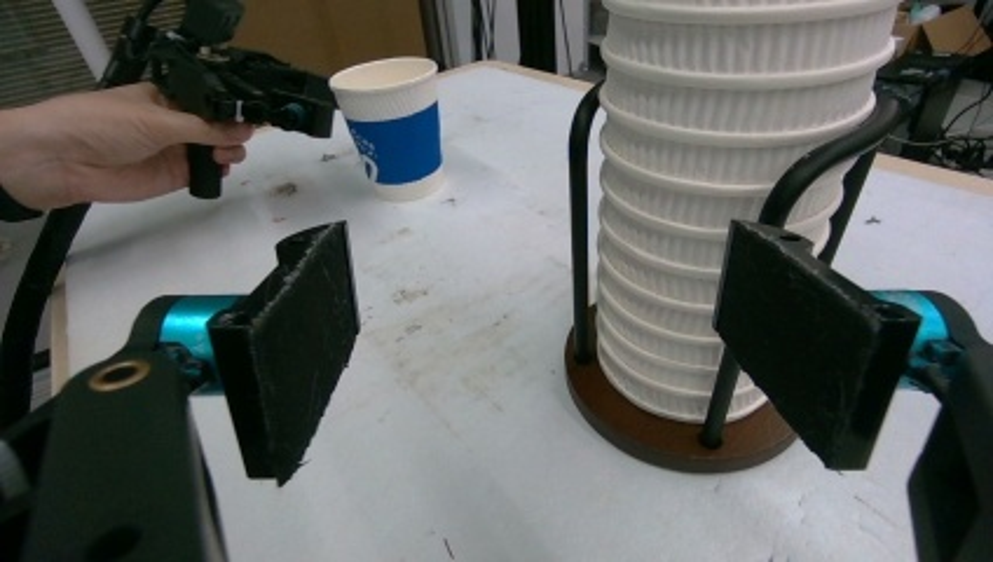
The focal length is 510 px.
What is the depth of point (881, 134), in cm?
13.2
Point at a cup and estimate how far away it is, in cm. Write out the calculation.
Location: (385, 90)
Endpoints: (350, 131), (439, 127)
Apparent size = sqrt((439 - 350)^2 + (131 - 127)^2) = 89 px
Actual size ≈ 6.5 cm
Depth = focal length * actual size / apparent size = 510 * 6.5 / 89 = 37.2 cm
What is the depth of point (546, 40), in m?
1.481
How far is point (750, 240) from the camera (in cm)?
9.7
